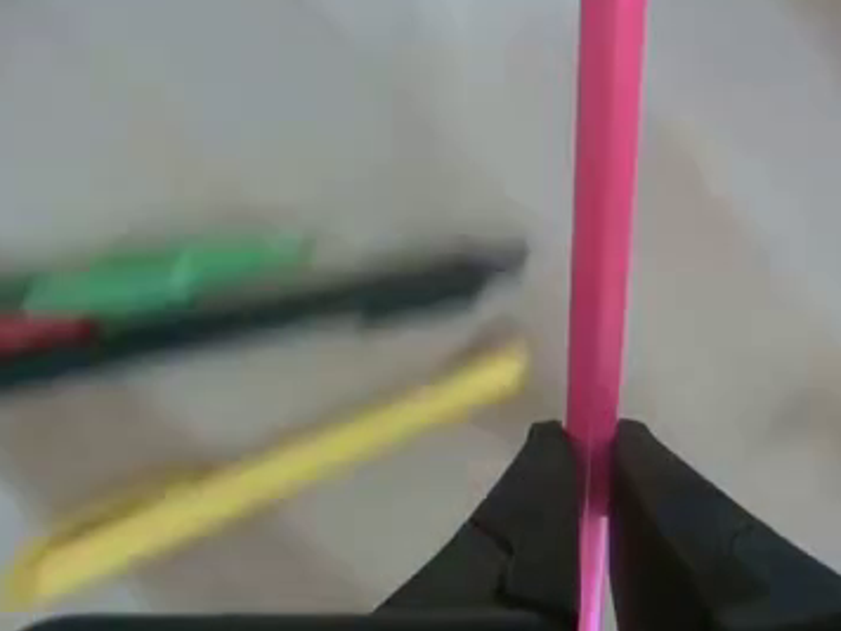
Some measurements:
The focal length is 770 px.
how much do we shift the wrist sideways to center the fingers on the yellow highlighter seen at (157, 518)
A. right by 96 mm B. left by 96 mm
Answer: B. left by 96 mm
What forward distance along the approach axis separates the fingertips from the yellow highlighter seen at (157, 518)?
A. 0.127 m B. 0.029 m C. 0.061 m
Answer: C. 0.061 m
